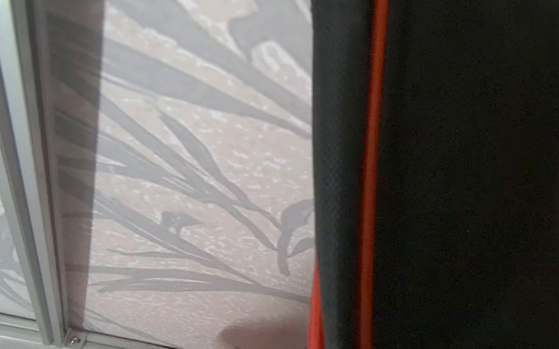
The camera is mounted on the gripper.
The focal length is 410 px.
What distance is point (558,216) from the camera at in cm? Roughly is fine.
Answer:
13
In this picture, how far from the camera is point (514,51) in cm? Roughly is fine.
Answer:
12
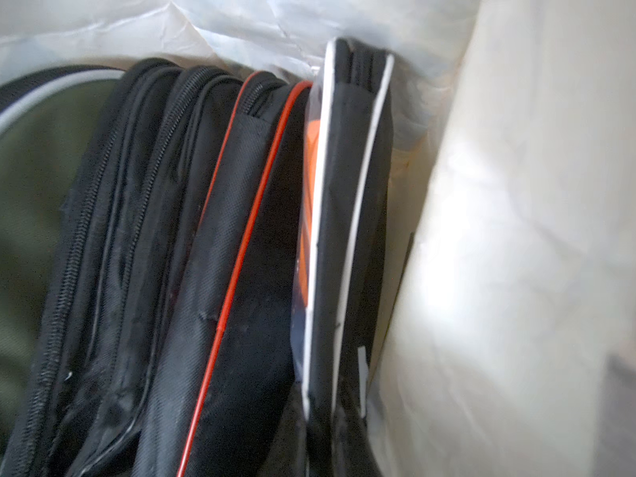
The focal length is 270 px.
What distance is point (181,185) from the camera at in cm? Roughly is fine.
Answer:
12
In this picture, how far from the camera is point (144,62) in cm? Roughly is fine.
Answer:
12
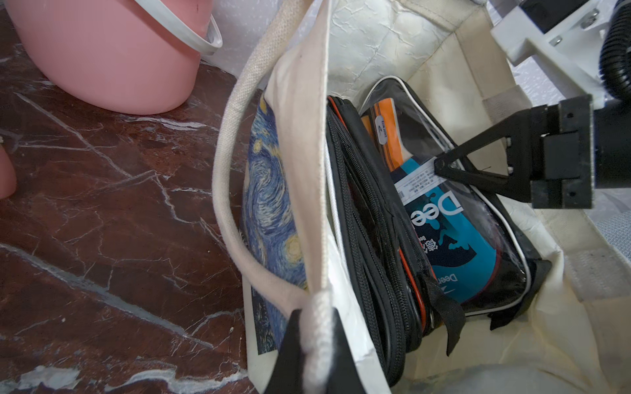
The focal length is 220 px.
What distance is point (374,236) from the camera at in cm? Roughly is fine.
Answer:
17
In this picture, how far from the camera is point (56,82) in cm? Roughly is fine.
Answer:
25
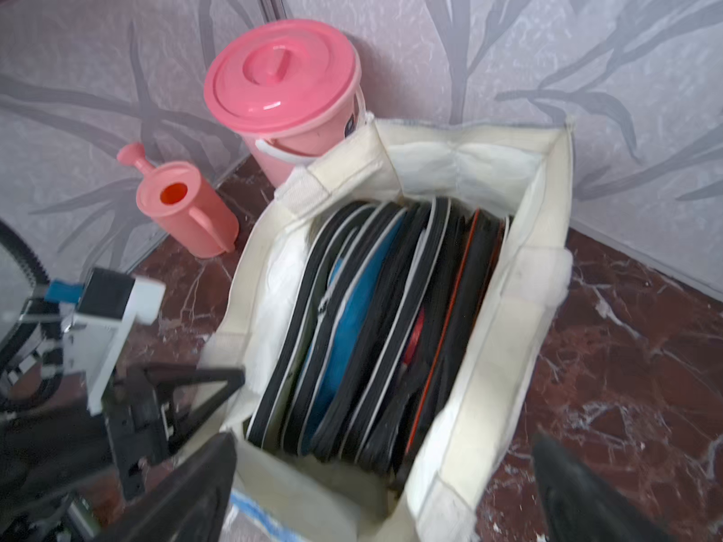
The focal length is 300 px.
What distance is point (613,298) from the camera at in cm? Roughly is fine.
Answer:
43
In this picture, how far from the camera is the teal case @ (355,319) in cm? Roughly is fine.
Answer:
29
